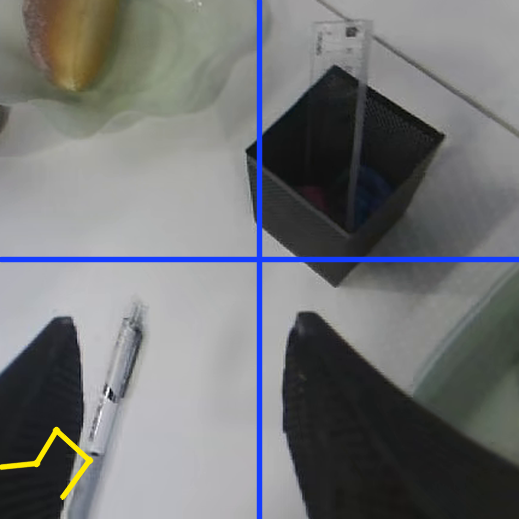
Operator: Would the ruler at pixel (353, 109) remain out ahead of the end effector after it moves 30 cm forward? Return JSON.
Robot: {"result": false}
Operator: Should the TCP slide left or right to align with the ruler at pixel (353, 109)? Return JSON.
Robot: {"result": "right"}
